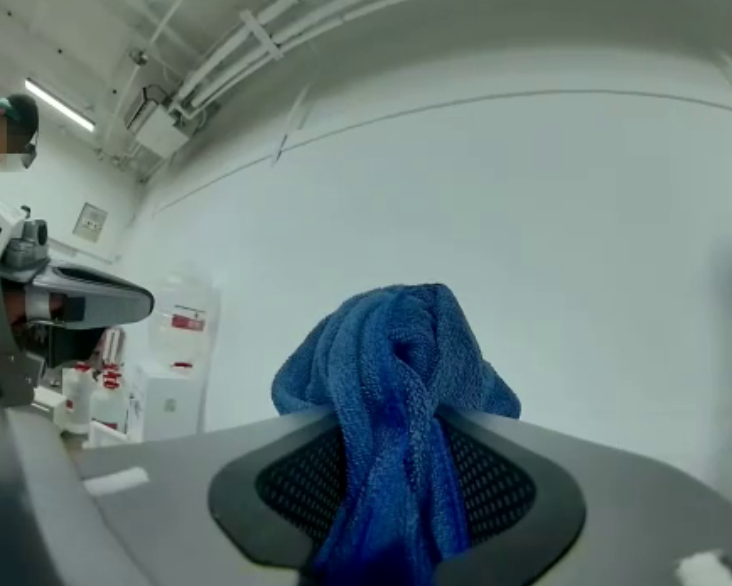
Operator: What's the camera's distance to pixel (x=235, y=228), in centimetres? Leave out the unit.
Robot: 137.8
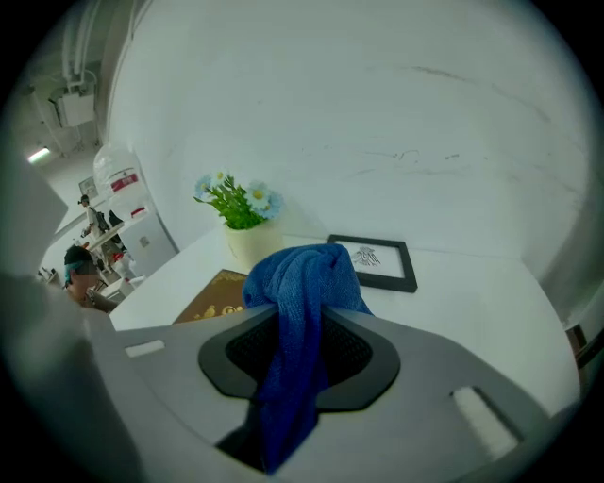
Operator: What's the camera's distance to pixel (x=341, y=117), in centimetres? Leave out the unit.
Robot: 17.4
